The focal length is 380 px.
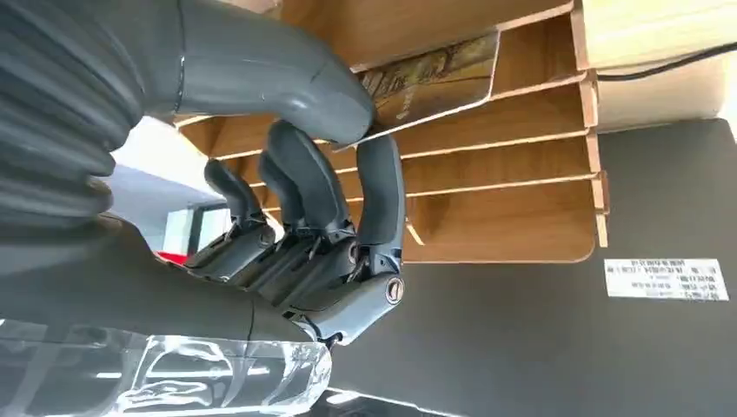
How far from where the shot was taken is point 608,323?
10.16 inches

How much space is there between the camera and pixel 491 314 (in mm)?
296

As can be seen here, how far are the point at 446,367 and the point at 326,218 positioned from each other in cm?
20.0

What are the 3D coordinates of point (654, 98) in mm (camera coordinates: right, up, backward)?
(218, 86, -284)

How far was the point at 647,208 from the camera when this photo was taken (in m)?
0.288

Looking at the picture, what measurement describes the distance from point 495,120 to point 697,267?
19.6 centimetres

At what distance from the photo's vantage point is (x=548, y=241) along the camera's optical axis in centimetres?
21.9

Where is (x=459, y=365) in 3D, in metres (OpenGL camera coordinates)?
(0.069, -0.117, -0.285)

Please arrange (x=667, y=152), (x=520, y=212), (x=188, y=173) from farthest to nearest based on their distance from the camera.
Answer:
1. (x=188, y=173)
2. (x=667, y=152)
3. (x=520, y=212)

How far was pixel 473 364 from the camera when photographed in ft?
0.924

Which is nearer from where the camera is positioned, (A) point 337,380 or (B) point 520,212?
(B) point 520,212

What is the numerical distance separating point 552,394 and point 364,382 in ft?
0.462

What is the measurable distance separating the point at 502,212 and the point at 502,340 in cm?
10.6

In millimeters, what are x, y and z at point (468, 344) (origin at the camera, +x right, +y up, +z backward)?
(77, -103, -291)

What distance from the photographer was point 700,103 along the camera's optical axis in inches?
11.34

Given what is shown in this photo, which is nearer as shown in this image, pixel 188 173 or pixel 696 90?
pixel 696 90

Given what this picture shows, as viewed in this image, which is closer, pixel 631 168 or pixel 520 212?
pixel 520 212

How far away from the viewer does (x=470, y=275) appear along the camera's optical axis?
0.321m

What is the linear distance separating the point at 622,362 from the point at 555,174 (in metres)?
0.150

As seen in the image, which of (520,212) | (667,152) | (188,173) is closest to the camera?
(520,212)

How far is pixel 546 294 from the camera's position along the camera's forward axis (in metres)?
0.287

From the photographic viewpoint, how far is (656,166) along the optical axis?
0.302 meters

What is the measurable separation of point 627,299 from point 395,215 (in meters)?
0.217
